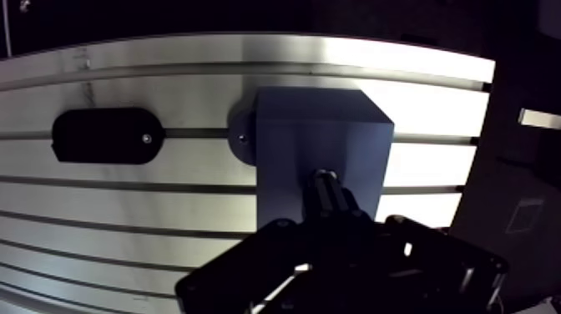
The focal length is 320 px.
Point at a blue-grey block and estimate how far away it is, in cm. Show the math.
Position in the image: (324, 130)
Endpoints: (256, 157), (387, 157)
Apparent span = 387 - 256 = 131 px
Actual span ≈ 7.2 cm
Distance = focal length · actual span / apparent span = 320 · 7.2 / 131 = 17.6 cm
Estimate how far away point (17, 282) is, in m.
0.344
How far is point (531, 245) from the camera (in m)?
1.493
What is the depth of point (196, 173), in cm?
25.6
